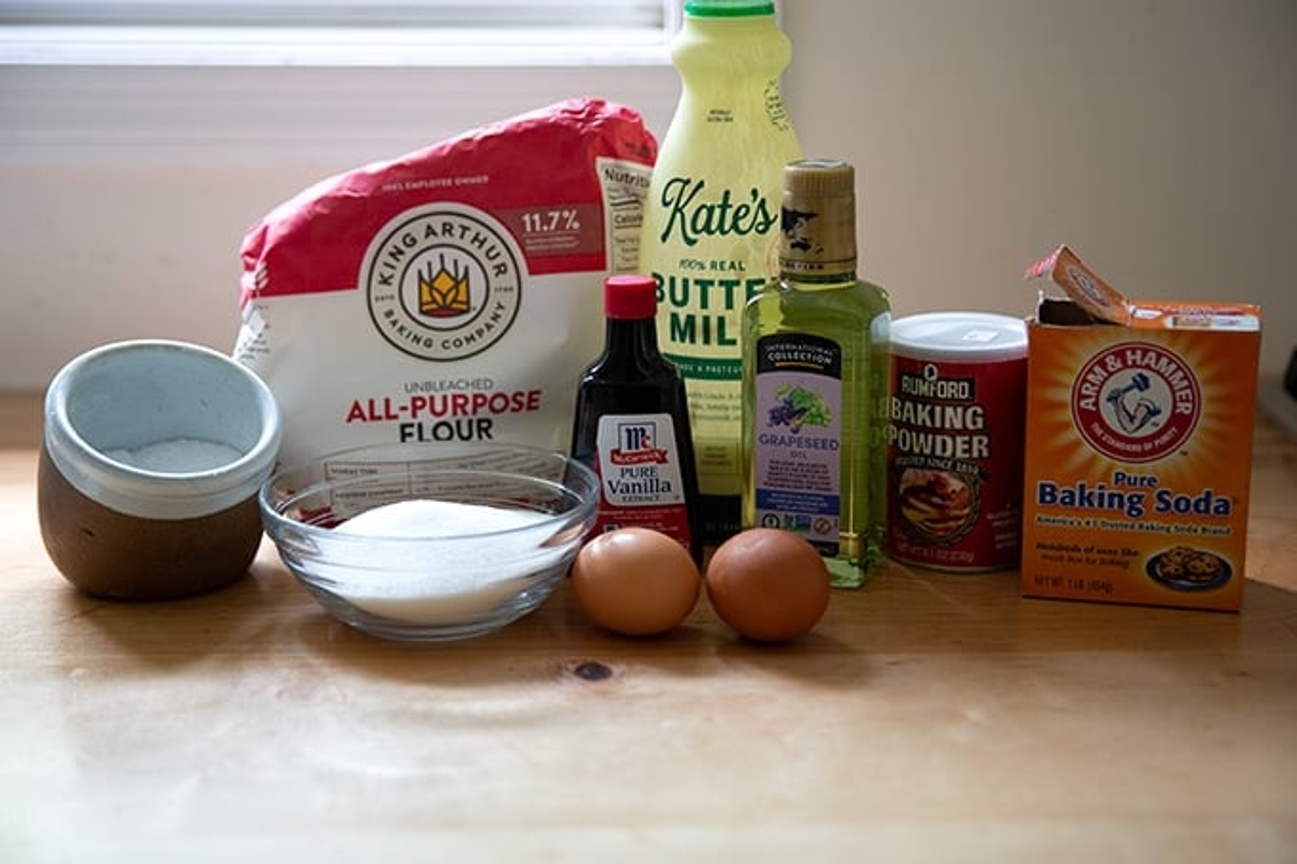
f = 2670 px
camera to pixel (84, 676) distance pls
(Unit: m)
=> Approximately 1.03 m.
please estimate depth for the brown glass bottle at pixel (638, 420)
(Unit: m)
=> Approximately 1.11 m.
How far into the scene is the glass bowl at pixel (432, 533), counting from the camera, in m?
=> Approximately 1.07 m.
Quick one: the rumford baking powder can at pixel (956, 441) or pixel (1124, 168), which is farther out from the camera?
=> Pixel (1124, 168).
How far does the baking soda box at pixel (1137, 445) lie from the point of view of this shot, in m?
=> Approximately 1.07 m.
Tell me how far it is between the brown glass bottle at pixel (638, 420) and the baking soda box at pixel (1137, 445). (Unit: m)
=> Approximately 0.20 m.
Less than 2.9 m between the lens and pixel (1208, 8)? Reply YES or NO.
=> YES.
